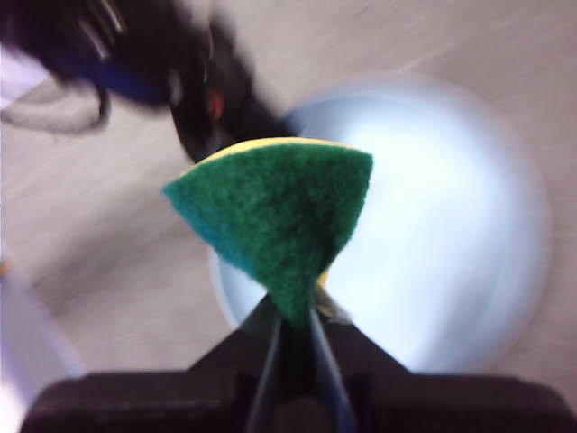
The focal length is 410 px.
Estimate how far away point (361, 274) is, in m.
0.324
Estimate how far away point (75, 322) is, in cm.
36.7
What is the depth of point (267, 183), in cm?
9.7
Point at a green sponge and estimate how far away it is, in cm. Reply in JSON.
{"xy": [275, 203], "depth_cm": 9.7}
